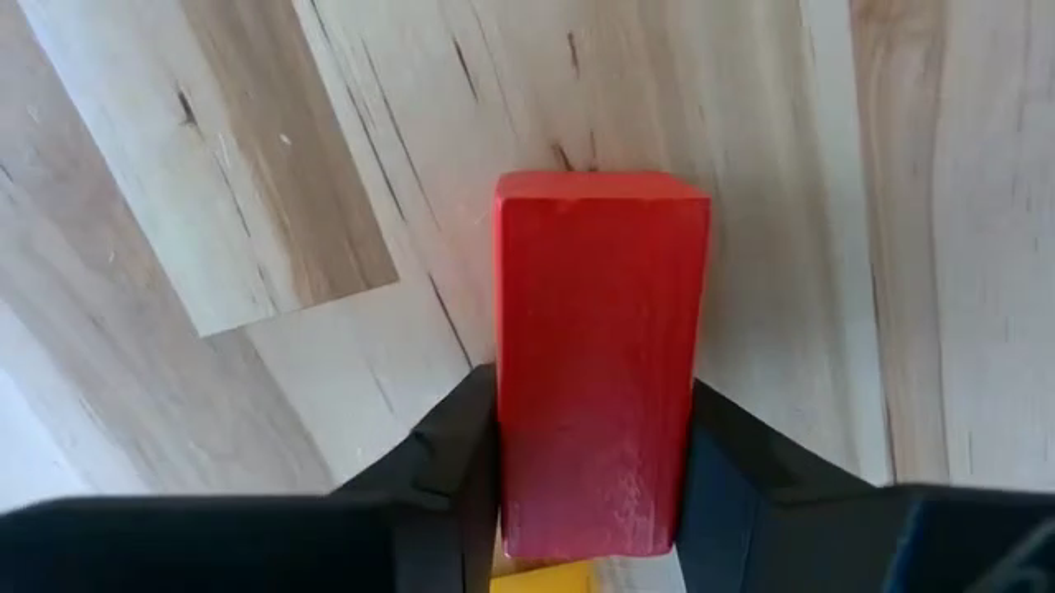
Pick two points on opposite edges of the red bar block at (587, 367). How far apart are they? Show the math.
Actual span ≈ 2.8 cm
Edges: (497, 367), (693, 367)
Span in the image = 693 − 497 = 196 px
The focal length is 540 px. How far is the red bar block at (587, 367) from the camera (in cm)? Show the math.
Depth = focal length × actual span / span in the image = 540 × 2.8 / 196 = 7.7 cm
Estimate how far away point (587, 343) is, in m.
0.075
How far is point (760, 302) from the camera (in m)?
0.104
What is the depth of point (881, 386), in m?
0.110
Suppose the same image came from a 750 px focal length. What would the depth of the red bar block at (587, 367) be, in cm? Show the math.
Depth = focal length × actual span / span in the image = 750 × 2.8 / 196 = 10.7 cm
